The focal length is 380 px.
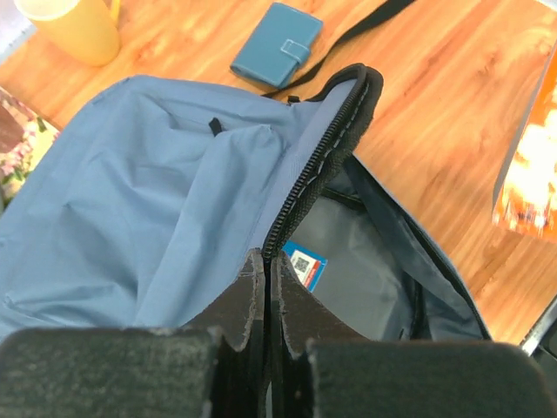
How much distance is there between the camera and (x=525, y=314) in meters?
0.382

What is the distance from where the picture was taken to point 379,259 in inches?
15.08

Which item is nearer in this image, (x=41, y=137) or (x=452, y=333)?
(x=452, y=333)

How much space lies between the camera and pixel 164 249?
1.160ft

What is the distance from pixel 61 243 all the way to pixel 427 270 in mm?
339

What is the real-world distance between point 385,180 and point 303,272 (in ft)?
0.479

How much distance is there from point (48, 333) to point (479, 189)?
0.455 meters

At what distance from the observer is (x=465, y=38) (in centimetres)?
46.1

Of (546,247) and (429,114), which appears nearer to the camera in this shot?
(546,247)

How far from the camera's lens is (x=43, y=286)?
328 mm

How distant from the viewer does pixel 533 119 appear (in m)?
0.211

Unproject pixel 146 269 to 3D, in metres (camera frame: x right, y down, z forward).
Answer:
(-0.123, 0.057, 0.348)

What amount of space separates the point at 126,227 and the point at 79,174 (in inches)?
2.93

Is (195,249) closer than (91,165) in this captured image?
Yes

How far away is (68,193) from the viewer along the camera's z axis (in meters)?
0.366

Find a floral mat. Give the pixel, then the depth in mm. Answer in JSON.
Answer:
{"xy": [26, 148], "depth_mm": 467}

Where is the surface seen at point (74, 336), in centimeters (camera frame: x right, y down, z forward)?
(-1.8, 1.1, 3.3)

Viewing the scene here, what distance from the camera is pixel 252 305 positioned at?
90 mm
